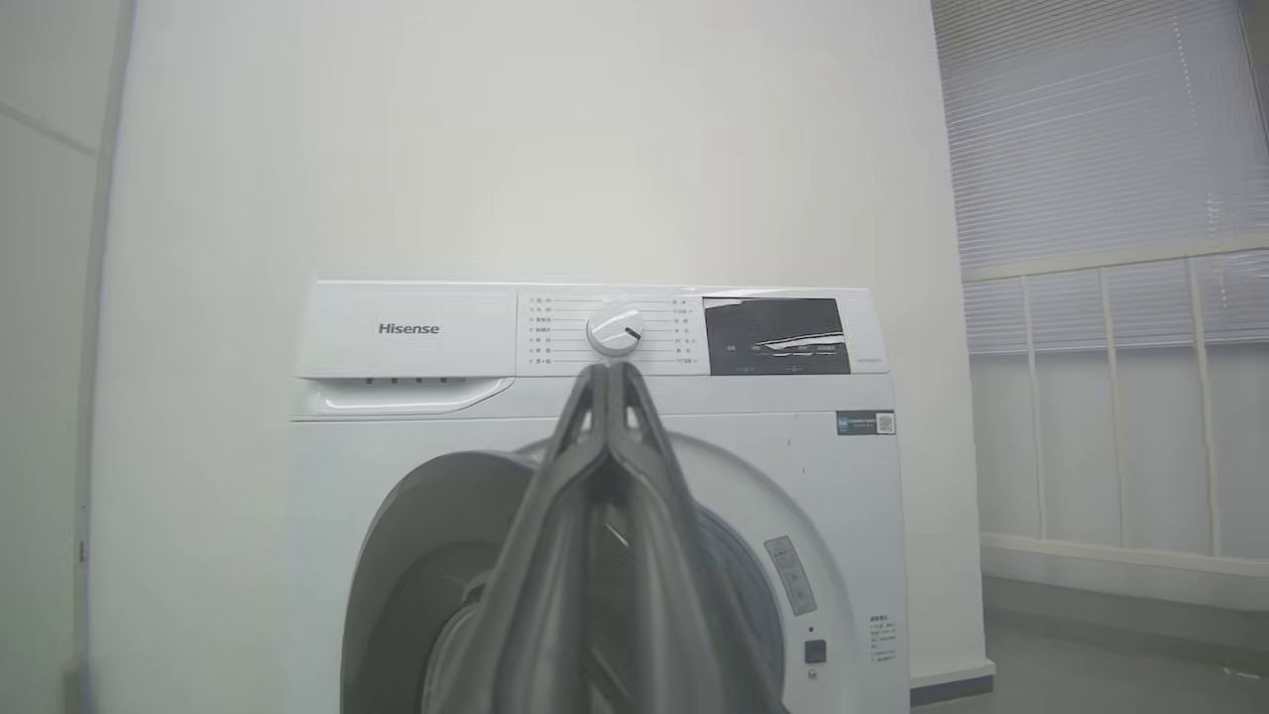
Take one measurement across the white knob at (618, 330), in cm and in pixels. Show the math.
Physical span ≈ 5.4 cm
Opposite edges: (588, 330), (642, 330)
Span in the image = 642 - 588 = 54 px
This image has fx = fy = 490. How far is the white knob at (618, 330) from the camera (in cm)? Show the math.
Depth = focal length · physical span / span in the image = 490 · 5.4 / 54 = 49.0 cm
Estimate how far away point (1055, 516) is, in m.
1.541
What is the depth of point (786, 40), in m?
1.224
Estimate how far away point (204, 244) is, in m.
0.972
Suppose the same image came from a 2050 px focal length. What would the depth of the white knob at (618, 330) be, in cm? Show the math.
Depth = focal length · physical span / span in the image = 2050 · 5.4 / 54 = 205.0 cm
